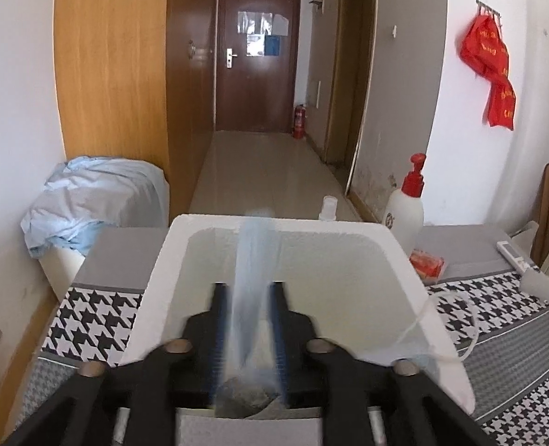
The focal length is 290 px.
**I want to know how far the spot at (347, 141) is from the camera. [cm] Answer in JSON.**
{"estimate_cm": 276.2}

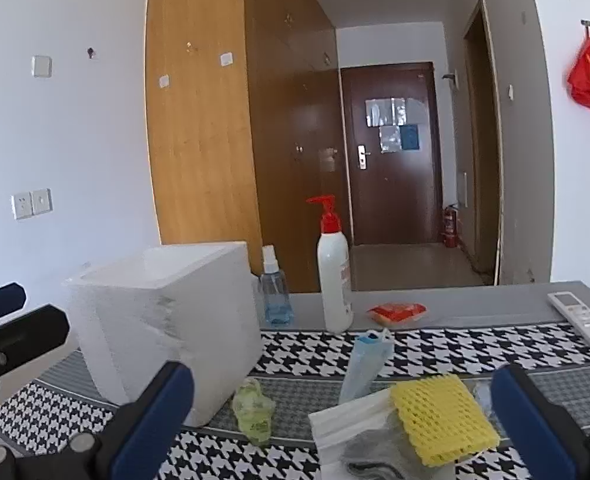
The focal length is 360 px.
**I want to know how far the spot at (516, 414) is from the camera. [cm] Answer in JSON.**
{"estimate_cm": 7.5}

